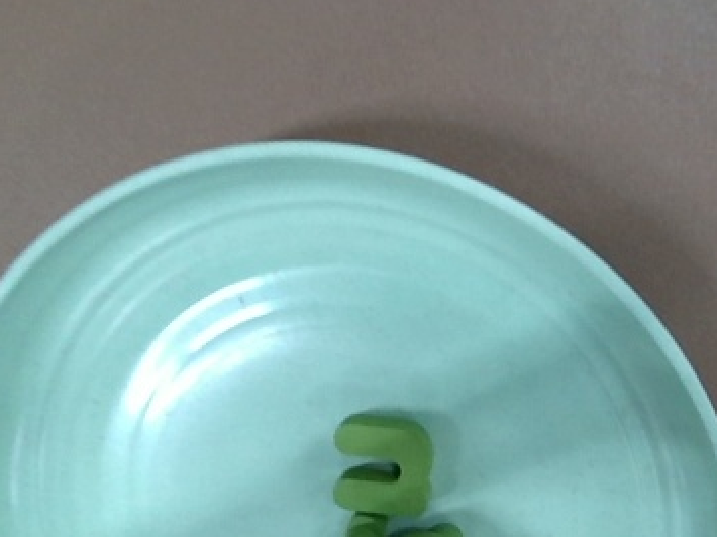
Is it more than 40cm from the camera to point (265, 431)? Yes or no?
no

At what distance from the camera does point (99, 309) appear?
19.9cm

Point (170, 509) — depth?
20.9cm

